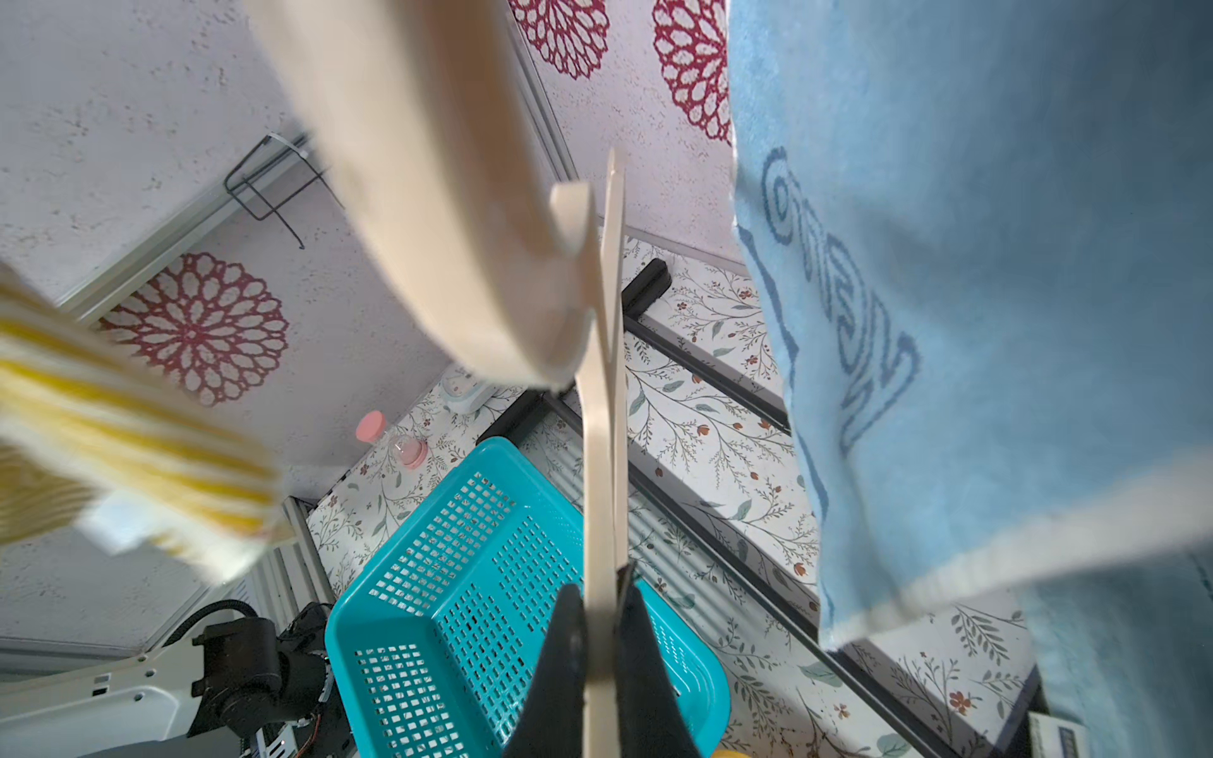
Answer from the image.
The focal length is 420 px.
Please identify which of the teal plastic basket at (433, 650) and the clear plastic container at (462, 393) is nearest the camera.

the teal plastic basket

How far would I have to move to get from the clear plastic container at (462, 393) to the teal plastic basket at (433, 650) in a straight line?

33.3 centimeters

